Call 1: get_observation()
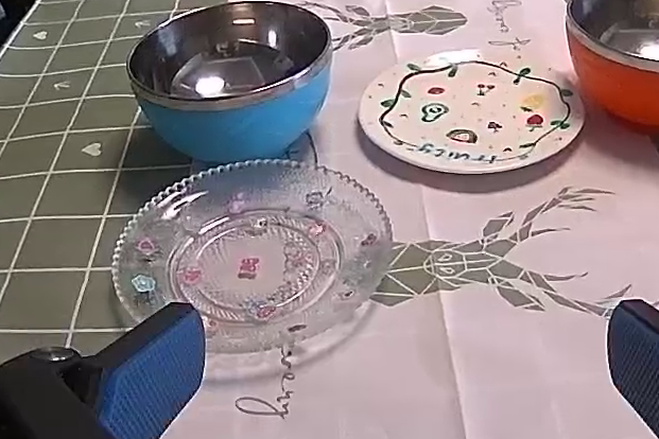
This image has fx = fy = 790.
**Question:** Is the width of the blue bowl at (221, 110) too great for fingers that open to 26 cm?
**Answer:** no

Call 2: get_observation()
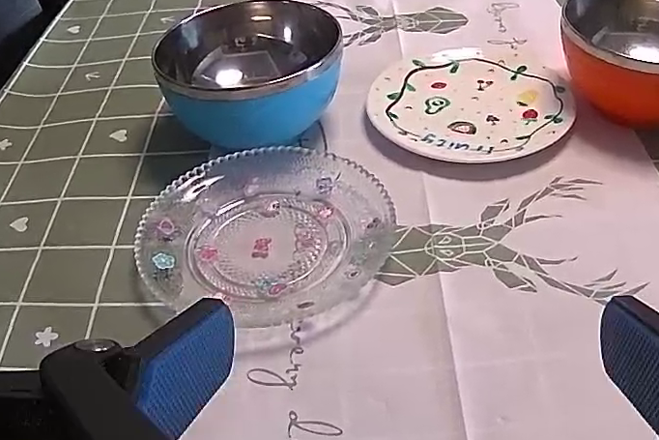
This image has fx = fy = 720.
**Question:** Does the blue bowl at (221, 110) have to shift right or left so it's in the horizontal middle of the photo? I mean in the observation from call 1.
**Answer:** right

